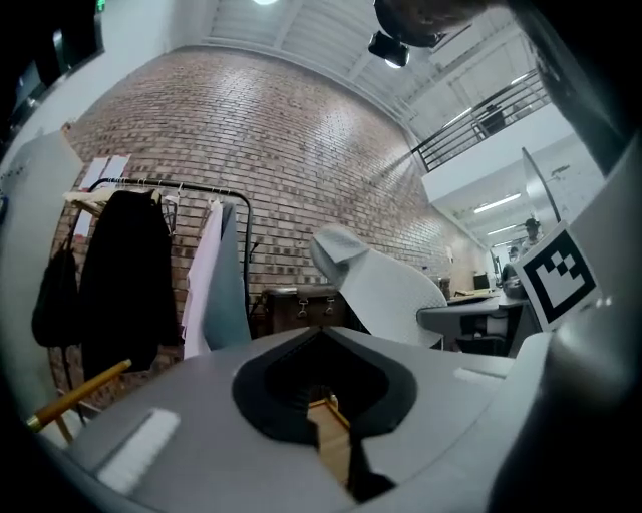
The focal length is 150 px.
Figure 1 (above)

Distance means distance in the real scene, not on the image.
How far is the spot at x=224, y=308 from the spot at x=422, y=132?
Roughly 18.7 ft
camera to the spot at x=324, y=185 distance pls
Roughly 4.2 ft
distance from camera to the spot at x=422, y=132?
Roughly 10.6 ft
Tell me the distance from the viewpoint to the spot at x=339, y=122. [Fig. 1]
Roughly 5.8 ft
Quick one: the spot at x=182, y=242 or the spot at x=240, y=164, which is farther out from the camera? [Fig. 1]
The spot at x=240, y=164
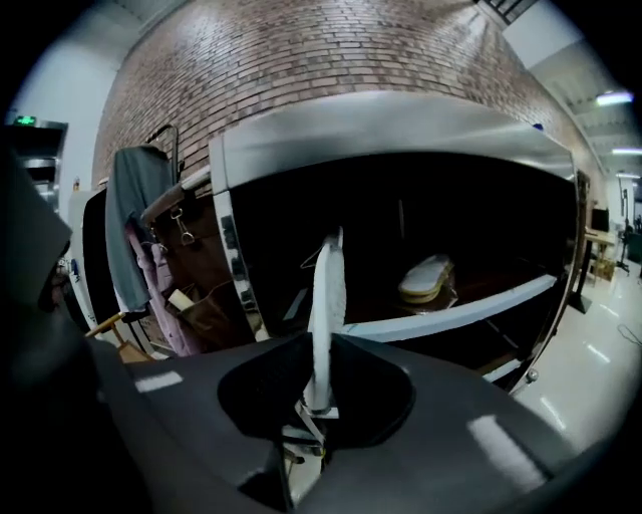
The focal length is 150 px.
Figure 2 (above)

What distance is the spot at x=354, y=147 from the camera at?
Roughly 0.4 ft
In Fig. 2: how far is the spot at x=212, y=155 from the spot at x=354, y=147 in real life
Roughly 0.6 ft
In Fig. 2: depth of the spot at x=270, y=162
Roughly 0.5 ft
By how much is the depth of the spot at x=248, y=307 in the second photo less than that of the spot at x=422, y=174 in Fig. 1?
9.3 ft
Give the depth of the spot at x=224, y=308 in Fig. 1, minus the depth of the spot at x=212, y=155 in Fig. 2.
0.7 ft
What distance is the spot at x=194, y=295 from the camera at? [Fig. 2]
Roughly 0.8 ft
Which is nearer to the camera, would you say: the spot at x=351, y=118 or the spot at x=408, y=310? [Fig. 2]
The spot at x=351, y=118
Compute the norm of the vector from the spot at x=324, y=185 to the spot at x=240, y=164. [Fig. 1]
Roughly 2.3 ft
